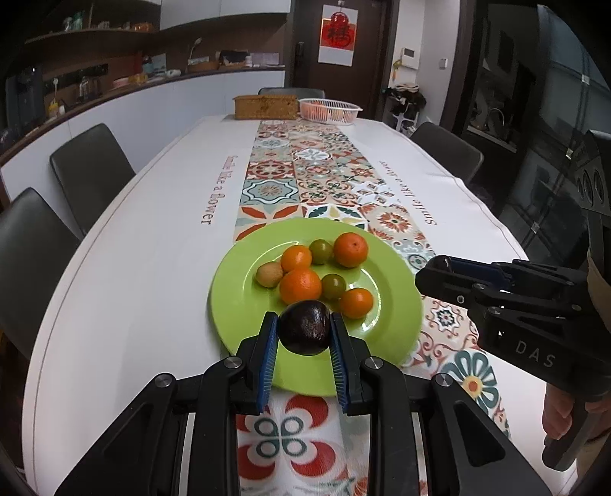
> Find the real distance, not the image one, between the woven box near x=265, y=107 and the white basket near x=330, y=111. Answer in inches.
Around 10.0 in, point to point.
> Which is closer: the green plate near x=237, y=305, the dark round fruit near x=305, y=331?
The dark round fruit.
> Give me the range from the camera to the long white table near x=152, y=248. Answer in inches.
Looks like 11.1 in.
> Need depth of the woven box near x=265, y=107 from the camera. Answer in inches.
Its depth is about 30.6 in.
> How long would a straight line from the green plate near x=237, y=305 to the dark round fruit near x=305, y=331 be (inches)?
Straight line: 5.1 in.
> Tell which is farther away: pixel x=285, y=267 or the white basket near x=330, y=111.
The white basket near x=330, y=111 is the farther one.
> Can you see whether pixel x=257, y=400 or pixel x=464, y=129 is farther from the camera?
That would be pixel x=464, y=129.
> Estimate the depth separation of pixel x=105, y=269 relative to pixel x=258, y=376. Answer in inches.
Pixel x=105, y=269 sits 6.8 in further back.
